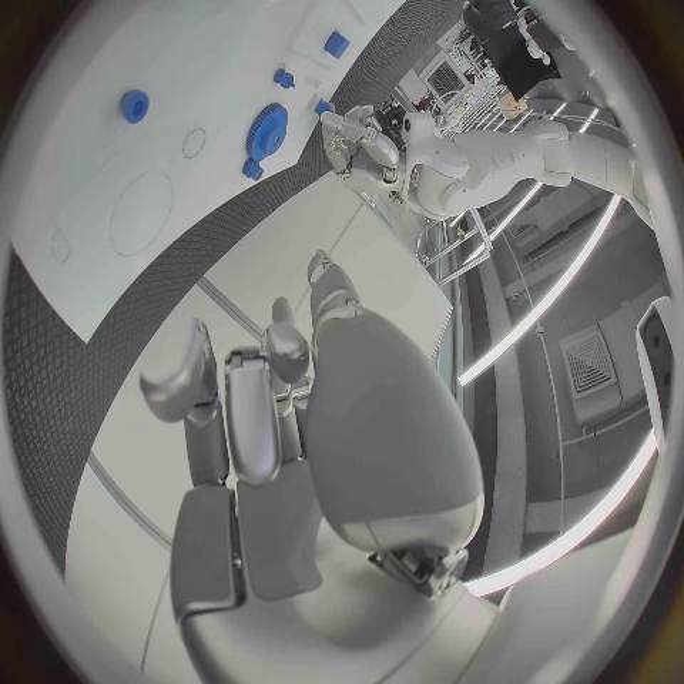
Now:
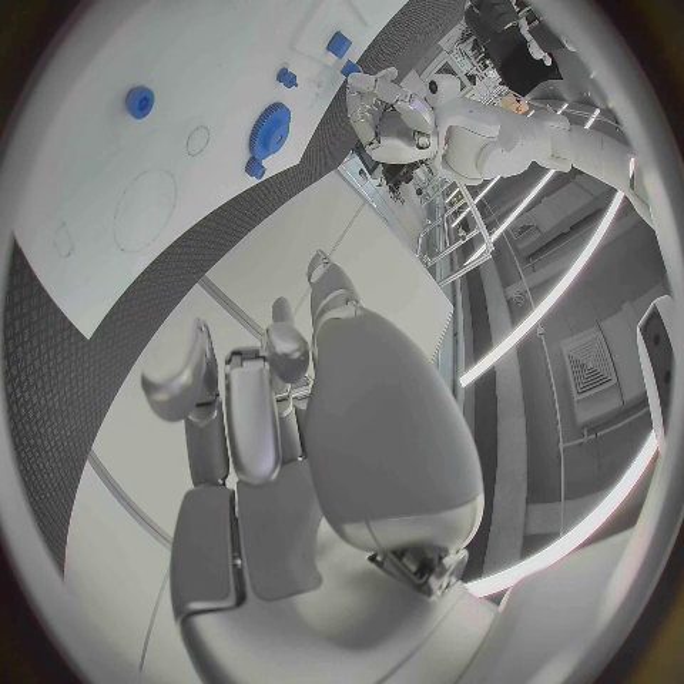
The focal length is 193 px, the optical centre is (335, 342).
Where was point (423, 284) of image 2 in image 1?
[422, 283]
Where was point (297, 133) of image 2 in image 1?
[294, 133]
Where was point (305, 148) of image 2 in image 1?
[304, 148]
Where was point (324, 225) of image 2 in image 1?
[322, 225]
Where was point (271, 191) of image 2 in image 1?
[269, 192]
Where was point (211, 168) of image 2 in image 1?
[208, 170]
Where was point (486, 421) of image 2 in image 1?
[486, 420]
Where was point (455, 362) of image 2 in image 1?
[454, 361]
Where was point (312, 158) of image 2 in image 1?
[311, 158]
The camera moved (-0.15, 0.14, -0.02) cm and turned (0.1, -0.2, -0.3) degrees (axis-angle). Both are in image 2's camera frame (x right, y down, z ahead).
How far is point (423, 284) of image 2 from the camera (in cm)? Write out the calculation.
In image 1: (422, 283)
Lens distortion: too large to triangulate
Depth ≈ 129.2 cm
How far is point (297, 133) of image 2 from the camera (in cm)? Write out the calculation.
In image 1: (294, 133)
Lens distortion: too large to triangulate
Depth ≈ 22.1 cm
